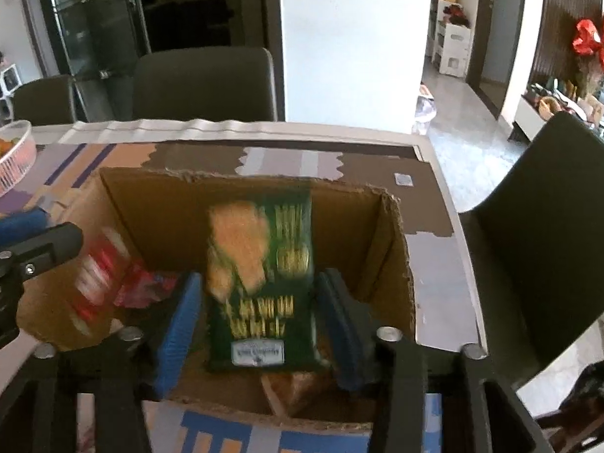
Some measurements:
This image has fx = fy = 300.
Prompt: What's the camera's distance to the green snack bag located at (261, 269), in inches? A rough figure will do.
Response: 4

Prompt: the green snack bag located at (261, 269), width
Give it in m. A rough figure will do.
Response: 0.04

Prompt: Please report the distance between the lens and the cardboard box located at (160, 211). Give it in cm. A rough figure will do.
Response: 24

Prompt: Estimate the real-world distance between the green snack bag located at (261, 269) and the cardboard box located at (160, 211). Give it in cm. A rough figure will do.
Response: 16

